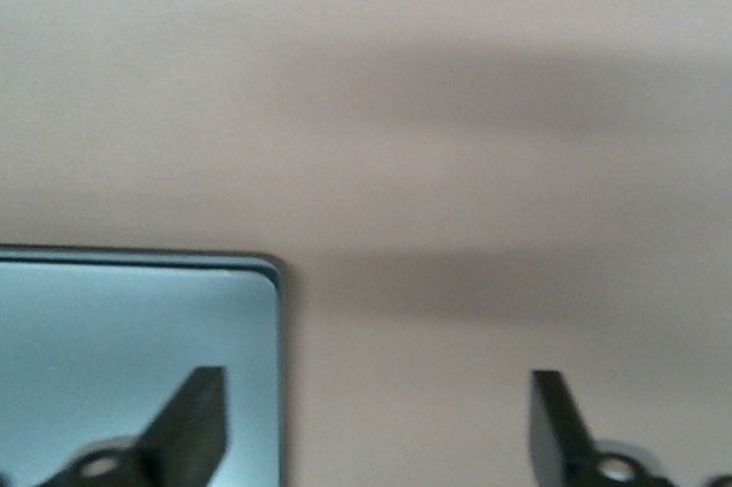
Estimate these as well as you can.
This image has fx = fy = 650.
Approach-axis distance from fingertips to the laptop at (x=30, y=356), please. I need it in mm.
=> 101 millimeters
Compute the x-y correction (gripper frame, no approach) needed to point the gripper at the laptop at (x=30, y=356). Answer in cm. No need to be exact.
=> 15 centimeters left / 3 centimeters down
